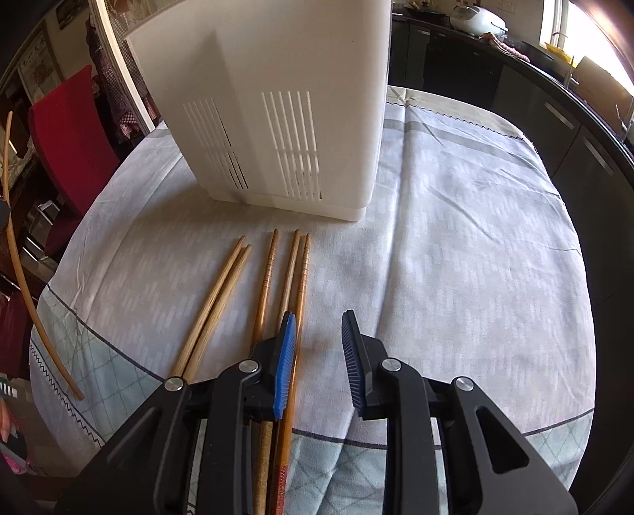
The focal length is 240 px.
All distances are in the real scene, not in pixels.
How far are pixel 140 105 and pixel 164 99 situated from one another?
78.6 cm

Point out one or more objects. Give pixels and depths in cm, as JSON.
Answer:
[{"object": "pale patterned cloth", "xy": [476, 317], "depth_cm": 12.7}]

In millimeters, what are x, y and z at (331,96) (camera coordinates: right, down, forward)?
(7, -70, 86)

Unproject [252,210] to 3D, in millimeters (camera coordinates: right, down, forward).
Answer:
(-48, -39, 181)

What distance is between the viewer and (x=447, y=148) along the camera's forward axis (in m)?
0.205

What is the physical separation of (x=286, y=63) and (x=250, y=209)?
121 millimetres

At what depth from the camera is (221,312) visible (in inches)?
5.63

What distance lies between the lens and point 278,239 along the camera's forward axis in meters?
0.166

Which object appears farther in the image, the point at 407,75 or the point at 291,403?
the point at 407,75

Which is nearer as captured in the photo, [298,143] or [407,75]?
[298,143]

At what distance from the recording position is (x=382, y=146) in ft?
0.681

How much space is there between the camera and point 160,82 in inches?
3.45

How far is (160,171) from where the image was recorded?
22.9 centimetres

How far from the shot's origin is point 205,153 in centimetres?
13.9

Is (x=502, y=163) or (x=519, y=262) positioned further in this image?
(x=502, y=163)

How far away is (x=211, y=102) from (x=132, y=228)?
0.163 meters

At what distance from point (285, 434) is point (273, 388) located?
5.8 cm

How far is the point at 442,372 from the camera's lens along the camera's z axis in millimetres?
114
